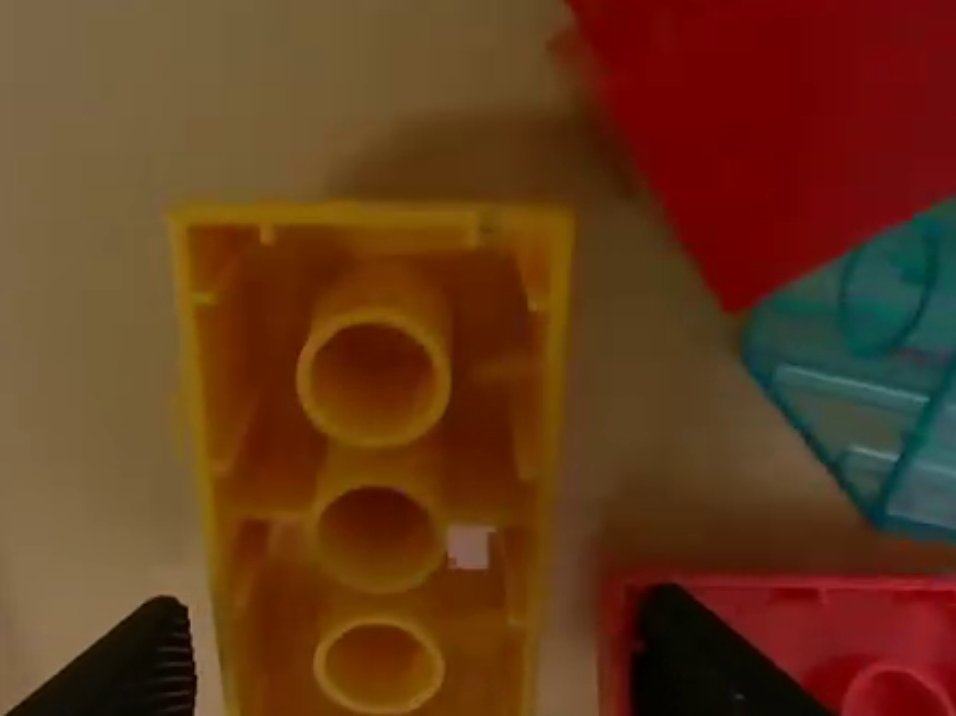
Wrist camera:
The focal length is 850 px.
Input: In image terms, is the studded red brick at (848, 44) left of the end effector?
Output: no
